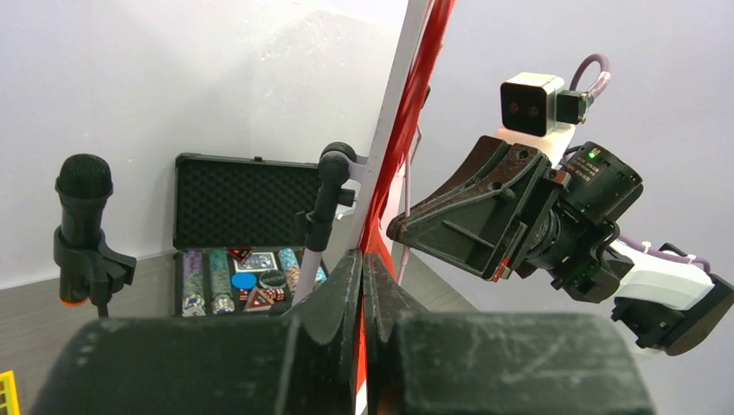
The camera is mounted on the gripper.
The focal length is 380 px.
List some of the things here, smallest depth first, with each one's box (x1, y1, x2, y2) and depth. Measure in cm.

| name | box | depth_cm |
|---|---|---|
| black microphone | [55, 154, 113, 306] | 38.0 |
| poker chip | [231, 272, 258, 290] | 78.1 |
| poker chip | [259, 270, 287, 289] | 80.5 |
| black foam-lined case | [173, 153, 321, 316] | 83.7 |

